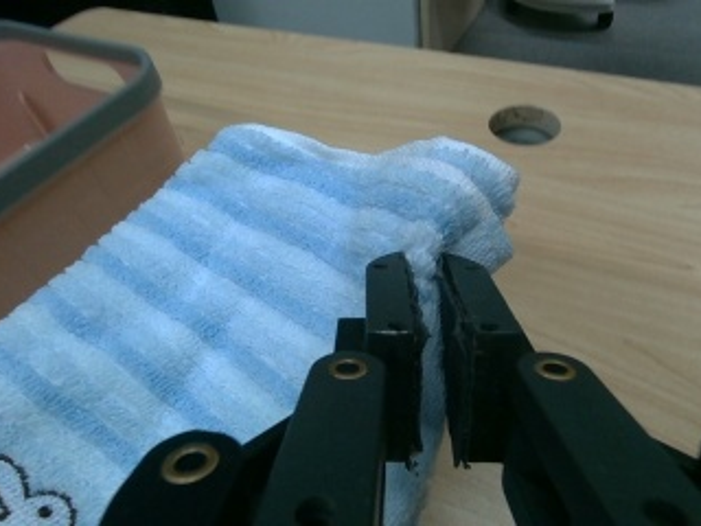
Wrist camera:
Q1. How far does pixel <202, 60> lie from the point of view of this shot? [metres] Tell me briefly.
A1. About 0.462 metres from the camera.

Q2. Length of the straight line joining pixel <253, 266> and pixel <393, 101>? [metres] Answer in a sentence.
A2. That's roughly 0.264 metres.

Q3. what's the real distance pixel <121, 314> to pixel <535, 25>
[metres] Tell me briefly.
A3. approx 1.860 metres

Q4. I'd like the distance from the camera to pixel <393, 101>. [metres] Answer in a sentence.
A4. The camera is 0.370 metres from pixel <393, 101>.

